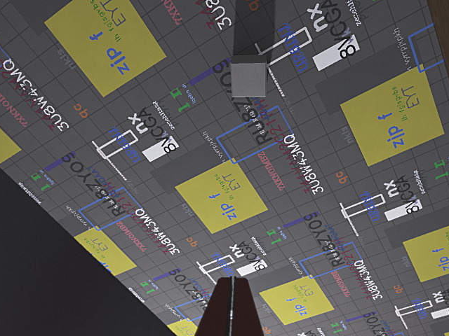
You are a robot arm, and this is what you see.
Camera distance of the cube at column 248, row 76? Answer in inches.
13.1
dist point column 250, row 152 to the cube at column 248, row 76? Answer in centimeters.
11.2
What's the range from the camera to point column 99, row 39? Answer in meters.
0.367
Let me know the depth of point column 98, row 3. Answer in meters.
0.349
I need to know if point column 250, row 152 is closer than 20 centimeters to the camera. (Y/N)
N.
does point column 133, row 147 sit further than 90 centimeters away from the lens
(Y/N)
N.
